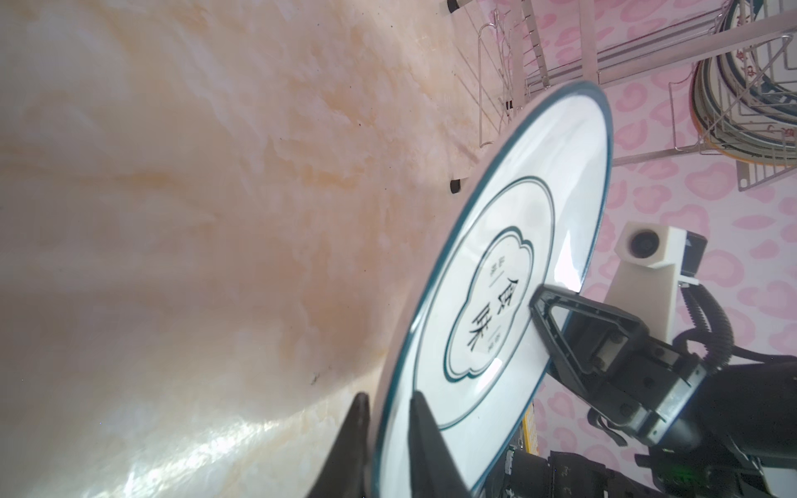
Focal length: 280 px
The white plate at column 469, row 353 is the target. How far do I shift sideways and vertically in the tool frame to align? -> Aligning the claw with the white plate at column 469, row 353 in the tool frame takes 45 mm right and 27 mm down.
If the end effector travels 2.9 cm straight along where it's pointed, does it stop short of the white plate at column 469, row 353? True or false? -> true
